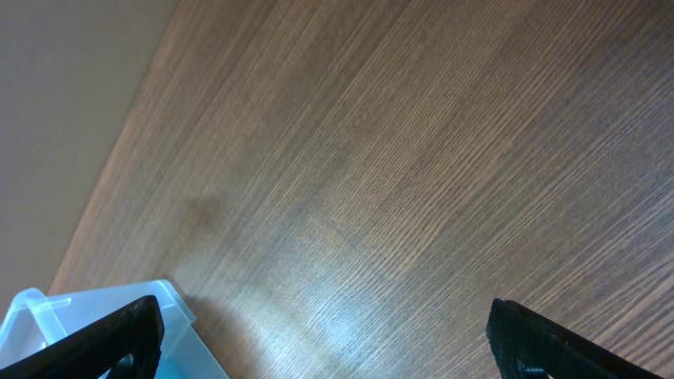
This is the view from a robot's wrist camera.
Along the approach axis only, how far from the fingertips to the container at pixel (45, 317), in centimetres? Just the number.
14.0

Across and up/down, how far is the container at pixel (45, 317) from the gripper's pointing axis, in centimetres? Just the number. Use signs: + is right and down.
(-24.3, 14.6)

